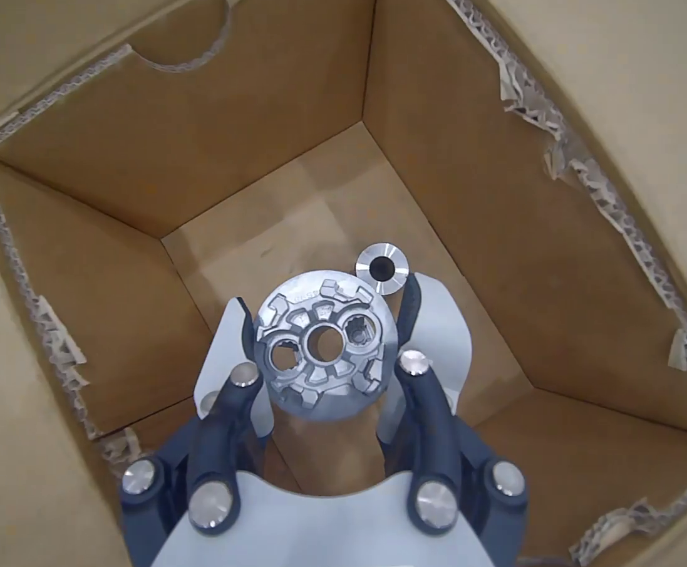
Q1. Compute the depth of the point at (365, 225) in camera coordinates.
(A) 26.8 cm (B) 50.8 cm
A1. (A)

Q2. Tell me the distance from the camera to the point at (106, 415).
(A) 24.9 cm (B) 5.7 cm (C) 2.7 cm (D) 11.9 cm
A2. (D)

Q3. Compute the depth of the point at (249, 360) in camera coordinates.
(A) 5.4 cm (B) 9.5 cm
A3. (B)

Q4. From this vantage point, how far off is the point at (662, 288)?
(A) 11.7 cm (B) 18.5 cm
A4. (A)

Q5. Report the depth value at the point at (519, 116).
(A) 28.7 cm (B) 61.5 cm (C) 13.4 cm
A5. (C)

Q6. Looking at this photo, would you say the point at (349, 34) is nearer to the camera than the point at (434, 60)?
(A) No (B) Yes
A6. (A)

